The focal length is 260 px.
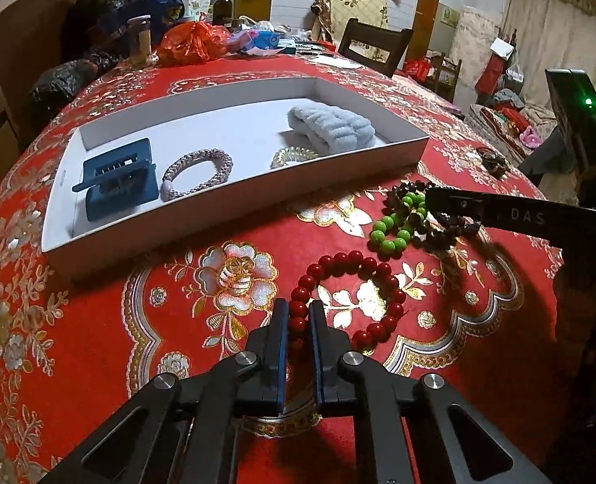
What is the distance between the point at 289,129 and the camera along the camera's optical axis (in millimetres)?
266

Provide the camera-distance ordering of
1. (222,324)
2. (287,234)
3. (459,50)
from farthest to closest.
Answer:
(459,50) > (287,234) > (222,324)

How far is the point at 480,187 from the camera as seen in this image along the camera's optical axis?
24.9cm

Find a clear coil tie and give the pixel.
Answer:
(293, 155)

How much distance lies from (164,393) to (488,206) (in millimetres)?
187

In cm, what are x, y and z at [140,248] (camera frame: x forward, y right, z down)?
(14.0, -9.5, 0.4)

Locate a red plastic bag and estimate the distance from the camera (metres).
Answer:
[195,42], 0.512 metres

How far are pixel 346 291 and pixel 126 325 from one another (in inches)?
4.86

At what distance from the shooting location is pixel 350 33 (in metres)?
0.835

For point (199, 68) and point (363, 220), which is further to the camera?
point (199, 68)

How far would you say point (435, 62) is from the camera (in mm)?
2346

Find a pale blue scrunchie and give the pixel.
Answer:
(330, 127)

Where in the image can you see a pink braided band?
[197, 172]

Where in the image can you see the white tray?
(235, 198)

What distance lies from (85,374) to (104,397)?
1.8 centimetres

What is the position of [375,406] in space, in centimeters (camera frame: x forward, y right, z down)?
(5.7, 2.0, 4.3)

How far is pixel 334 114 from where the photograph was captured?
220 mm

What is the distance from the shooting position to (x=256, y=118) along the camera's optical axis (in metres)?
0.282

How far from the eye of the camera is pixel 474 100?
7.918 ft

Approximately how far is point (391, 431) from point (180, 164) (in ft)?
0.707

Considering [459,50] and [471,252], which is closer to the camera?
[471,252]

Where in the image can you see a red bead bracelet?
[379, 266]

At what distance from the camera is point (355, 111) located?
1.015 ft
